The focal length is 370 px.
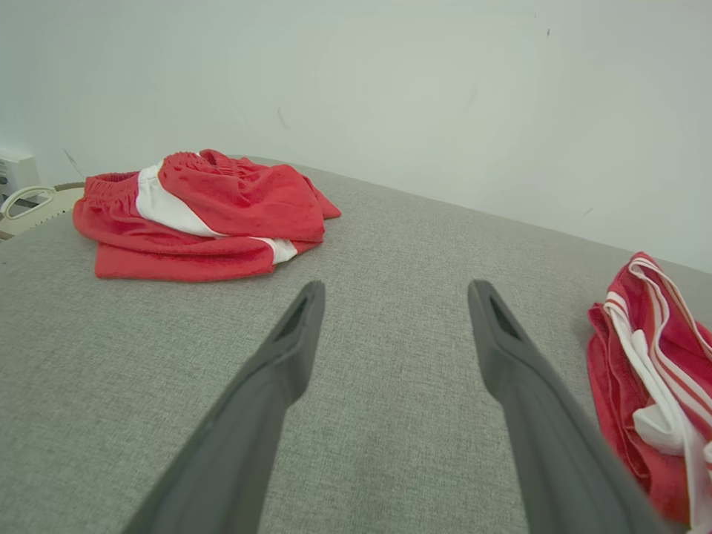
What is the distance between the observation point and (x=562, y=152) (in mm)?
543

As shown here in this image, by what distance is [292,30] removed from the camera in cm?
55.1

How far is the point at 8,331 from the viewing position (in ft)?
0.699

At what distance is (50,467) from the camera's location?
16.3 cm

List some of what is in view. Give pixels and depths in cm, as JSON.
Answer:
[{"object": "shorts", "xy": [205, 216], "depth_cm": 25.5}, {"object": "jersey", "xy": [696, 400], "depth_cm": 17.4}]

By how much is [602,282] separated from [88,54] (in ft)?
2.828

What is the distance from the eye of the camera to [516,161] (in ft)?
1.857

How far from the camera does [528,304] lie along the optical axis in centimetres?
27.3

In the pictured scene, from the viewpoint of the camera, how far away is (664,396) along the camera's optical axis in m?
0.177

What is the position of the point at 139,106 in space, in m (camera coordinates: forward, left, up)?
(0.663, 0.389, 0.289)

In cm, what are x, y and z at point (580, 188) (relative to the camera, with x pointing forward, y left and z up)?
(56.4, -37.0, 13.0)

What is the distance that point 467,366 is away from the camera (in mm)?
219

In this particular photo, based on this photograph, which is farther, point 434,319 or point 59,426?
point 434,319

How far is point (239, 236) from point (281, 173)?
63 millimetres

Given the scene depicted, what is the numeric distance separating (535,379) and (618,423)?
0.589 feet

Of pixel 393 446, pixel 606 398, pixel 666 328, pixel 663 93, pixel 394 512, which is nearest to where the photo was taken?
pixel 394 512

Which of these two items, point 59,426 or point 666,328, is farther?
point 666,328

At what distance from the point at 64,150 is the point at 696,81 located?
111.3cm
